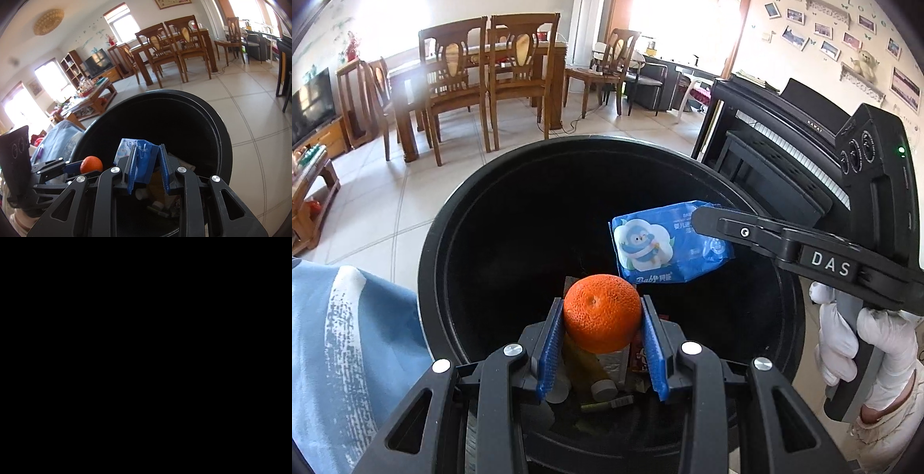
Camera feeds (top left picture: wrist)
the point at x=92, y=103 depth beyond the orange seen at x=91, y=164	1715 millimeters
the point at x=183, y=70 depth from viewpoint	1590 millimeters
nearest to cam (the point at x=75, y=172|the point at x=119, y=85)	the point at x=75, y=172
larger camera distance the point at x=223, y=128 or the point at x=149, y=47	the point at x=149, y=47
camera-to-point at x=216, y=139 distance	121 millimeters
